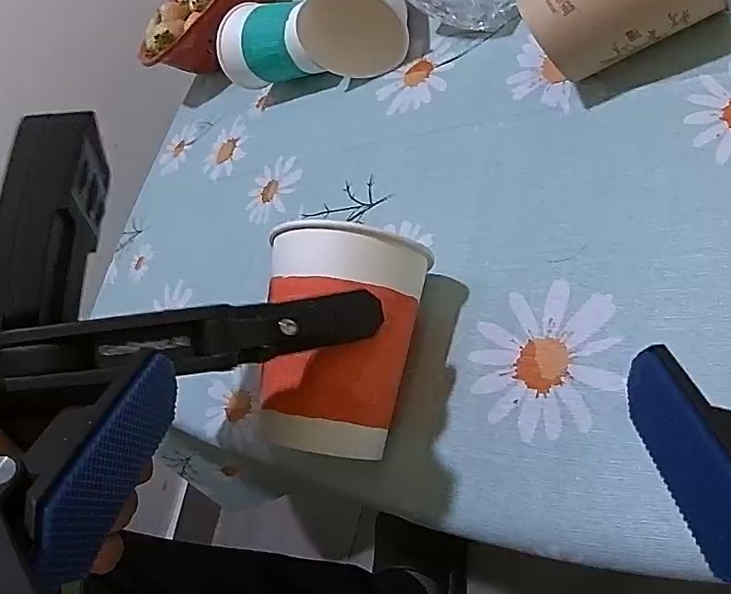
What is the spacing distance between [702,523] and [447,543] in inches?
23.59

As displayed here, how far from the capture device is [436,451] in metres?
0.23

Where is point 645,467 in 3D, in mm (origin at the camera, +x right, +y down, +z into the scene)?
(95, 63, 173)

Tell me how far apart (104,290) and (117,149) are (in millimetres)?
368

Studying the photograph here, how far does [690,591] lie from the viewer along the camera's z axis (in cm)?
44.8

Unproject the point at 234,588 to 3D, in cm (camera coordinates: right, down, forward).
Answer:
(-11.0, 25.0, 42.4)

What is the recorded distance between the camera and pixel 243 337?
0.578 ft

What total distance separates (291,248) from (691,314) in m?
0.16

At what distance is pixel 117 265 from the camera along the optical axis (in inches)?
21.08

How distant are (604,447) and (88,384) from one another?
175 mm

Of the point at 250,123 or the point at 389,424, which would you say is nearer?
the point at 389,424

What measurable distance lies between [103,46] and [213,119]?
42.4cm

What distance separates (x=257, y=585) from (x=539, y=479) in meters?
0.34

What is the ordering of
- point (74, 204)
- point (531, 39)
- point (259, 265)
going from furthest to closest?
point (259, 265)
point (531, 39)
point (74, 204)

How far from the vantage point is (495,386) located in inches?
8.90

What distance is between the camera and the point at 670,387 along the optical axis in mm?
94

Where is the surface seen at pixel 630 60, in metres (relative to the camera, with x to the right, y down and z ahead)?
(0.128, -0.111, 0.234)

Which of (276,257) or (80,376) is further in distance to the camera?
(276,257)

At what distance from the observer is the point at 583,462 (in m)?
0.19

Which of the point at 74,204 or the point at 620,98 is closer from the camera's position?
the point at 74,204

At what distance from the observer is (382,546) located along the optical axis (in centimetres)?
63.9

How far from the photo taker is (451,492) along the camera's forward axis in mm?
220

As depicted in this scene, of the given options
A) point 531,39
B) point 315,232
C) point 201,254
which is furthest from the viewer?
point 201,254
